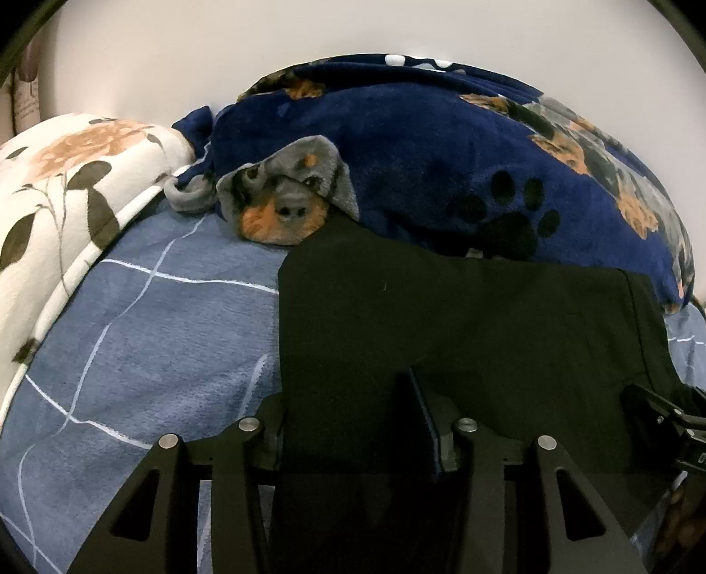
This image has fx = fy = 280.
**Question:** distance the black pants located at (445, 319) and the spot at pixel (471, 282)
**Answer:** 0.031 metres.

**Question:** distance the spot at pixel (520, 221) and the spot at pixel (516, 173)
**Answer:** 0.033 metres.

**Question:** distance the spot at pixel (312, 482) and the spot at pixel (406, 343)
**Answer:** 0.071 metres.

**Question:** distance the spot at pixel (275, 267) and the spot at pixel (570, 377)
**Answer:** 0.194 metres.

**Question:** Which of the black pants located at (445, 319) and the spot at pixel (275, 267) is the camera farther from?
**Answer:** The spot at pixel (275, 267).

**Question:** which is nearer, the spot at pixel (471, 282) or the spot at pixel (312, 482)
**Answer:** The spot at pixel (312, 482).

